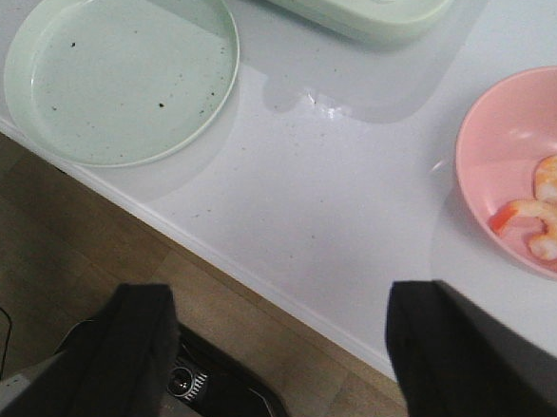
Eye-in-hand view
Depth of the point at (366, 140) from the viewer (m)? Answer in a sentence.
The z-distance from the camera to the point at (366, 140) is 0.350m.
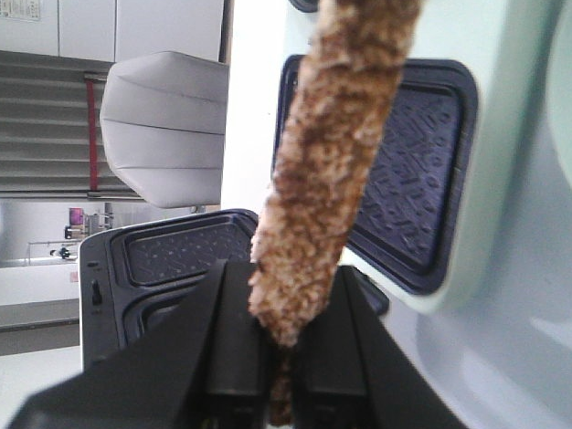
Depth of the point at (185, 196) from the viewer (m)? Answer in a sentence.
The z-distance from the camera to the point at (185, 196) is 1.456m.
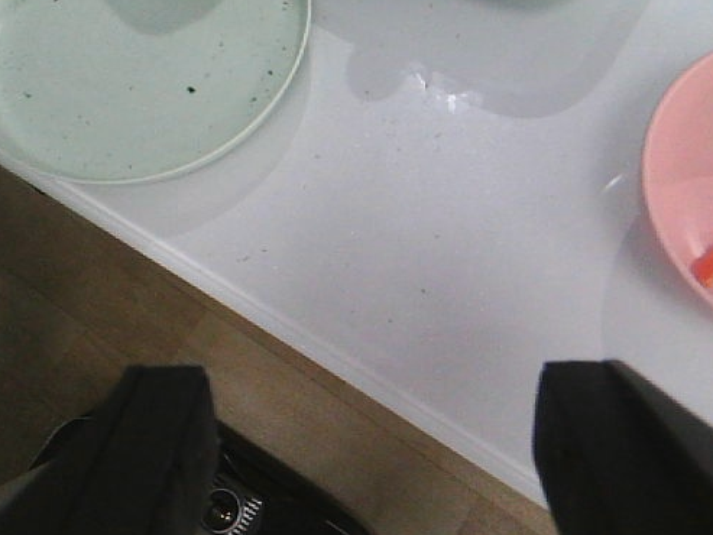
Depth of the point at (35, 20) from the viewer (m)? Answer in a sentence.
The z-distance from the camera to the point at (35, 20) is 0.380m.
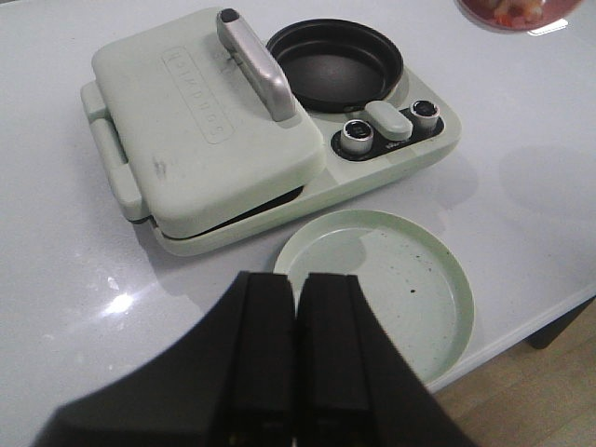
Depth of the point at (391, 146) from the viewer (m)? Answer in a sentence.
The z-distance from the camera to the point at (391, 146) is 0.482m.
